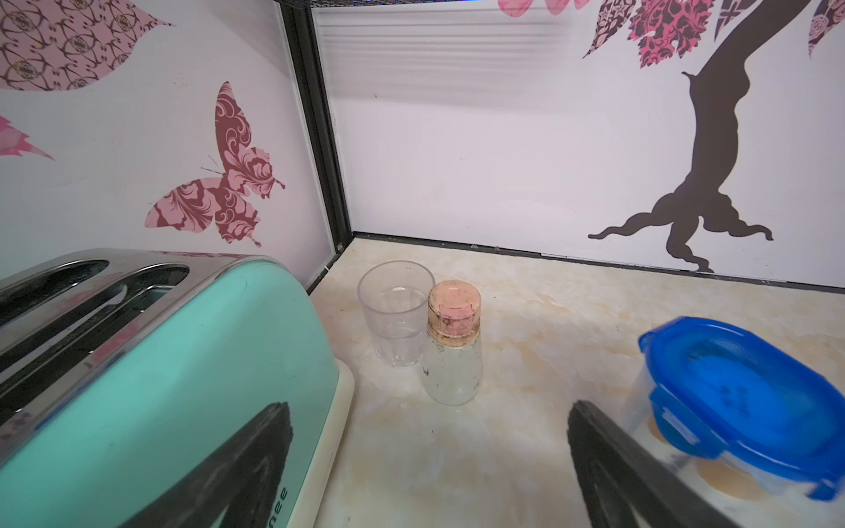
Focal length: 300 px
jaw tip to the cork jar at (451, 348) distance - 17.1 centimetres
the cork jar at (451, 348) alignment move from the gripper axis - 2.3 centimetres to the right, 10.1 centimetres down
